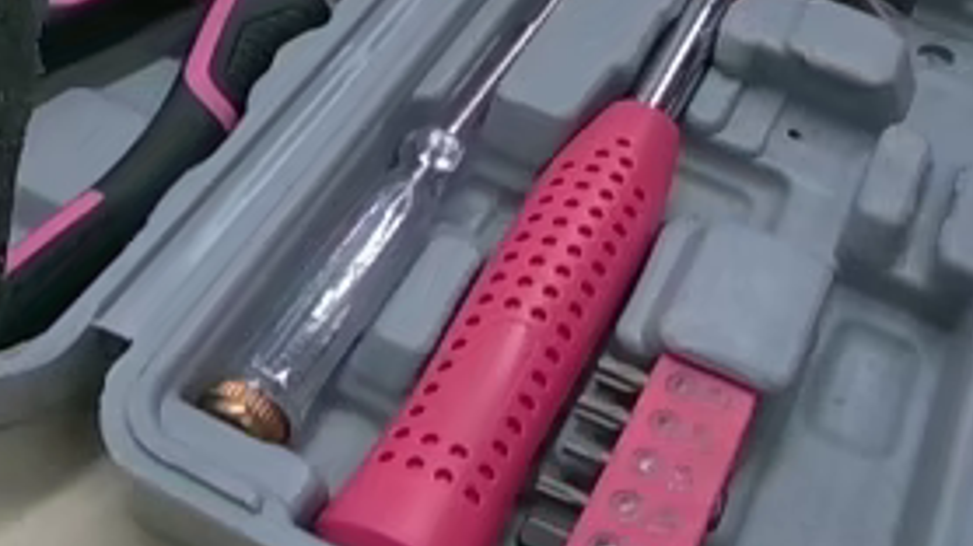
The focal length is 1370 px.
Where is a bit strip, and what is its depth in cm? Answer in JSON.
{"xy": [645, 505], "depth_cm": 18.6}
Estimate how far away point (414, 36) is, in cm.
25.8
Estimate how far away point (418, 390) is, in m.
0.20
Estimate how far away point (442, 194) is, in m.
0.24
